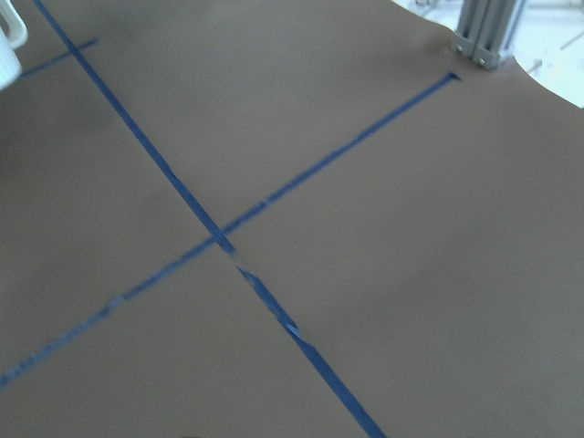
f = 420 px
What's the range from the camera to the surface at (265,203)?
17.1 inches
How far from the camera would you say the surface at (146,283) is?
15.5 inches
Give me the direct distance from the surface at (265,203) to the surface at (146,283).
5.5 inches
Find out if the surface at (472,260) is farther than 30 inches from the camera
no
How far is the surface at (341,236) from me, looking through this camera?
16.0 inches
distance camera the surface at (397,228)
16.0 inches
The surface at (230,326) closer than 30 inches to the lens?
yes
